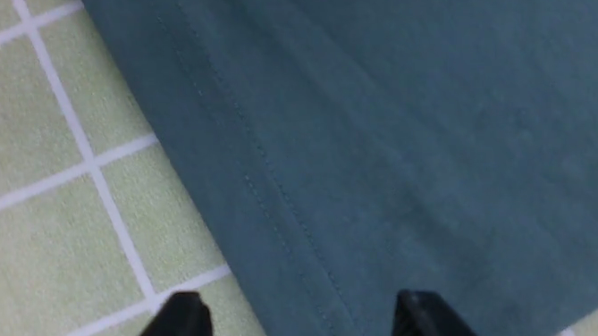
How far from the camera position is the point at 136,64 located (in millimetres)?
203

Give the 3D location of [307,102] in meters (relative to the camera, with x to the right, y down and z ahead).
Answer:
(0.002, -0.017, 0.204)

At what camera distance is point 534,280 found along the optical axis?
207mm

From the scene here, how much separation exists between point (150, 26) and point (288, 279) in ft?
0.239

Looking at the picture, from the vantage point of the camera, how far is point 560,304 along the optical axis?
20.7cm

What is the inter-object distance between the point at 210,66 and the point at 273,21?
0.065 ft

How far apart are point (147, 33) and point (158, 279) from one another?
0.063m

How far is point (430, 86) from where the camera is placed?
20.5 cm

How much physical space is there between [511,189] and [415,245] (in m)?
0.028

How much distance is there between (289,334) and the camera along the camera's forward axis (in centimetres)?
20.5

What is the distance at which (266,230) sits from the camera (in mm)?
205

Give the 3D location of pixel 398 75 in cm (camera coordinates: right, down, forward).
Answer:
(2.5, -2.4, 20.5)

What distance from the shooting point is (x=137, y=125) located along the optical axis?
8.08 inches

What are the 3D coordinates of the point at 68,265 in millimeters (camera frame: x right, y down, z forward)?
(-59, 25, 205)

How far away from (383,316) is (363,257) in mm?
16

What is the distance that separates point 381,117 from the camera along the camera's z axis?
0.205m

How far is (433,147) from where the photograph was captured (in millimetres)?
205

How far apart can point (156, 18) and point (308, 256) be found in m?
0.072
